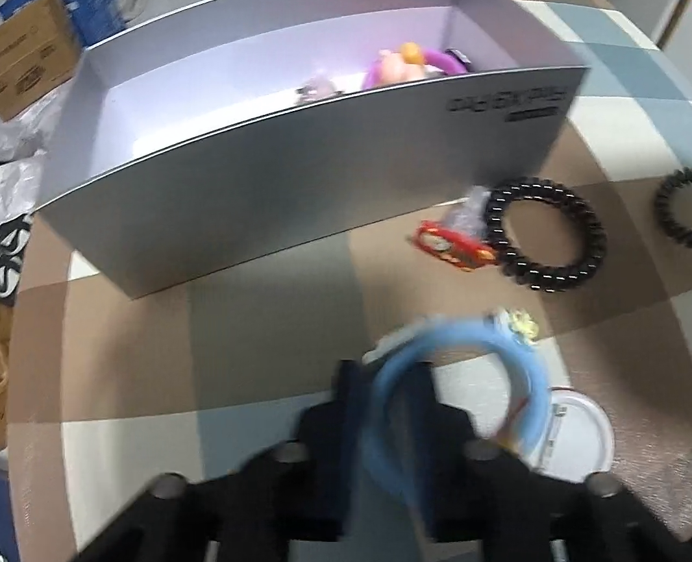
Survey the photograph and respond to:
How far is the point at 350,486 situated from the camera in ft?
0.235

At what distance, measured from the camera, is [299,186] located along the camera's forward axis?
0.398ft

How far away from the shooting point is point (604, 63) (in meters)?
0.198

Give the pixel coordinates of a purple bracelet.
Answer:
(416, 67)

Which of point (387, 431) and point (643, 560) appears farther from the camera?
point (387, 431)

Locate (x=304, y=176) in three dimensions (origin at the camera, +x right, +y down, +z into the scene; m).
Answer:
(-0.013, -0.031, 0.118)

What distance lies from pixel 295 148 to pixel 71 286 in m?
0.122

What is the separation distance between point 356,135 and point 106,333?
120 millimetres

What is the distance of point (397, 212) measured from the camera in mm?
150

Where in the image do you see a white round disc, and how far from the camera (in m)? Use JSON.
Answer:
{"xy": [578, 443], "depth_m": 0.109}

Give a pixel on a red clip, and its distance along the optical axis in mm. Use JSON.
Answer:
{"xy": [452, 245], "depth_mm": 136}

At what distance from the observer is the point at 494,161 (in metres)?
0.139

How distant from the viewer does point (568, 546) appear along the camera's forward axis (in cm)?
5.6

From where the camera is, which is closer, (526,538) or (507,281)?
(526,538)

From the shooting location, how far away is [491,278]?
139mm

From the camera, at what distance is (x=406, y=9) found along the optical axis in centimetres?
16.3

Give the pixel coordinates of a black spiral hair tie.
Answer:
[546,239]

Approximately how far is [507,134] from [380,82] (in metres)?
0.070

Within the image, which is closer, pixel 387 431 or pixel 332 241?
pixel 387 431

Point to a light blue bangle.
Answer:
(520,375)

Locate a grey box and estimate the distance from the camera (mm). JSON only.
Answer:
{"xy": [280, 174], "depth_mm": 113}

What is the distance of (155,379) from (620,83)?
29.8 centimetres

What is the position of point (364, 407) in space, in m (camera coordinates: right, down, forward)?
(0.005, 0.034, 0.103)
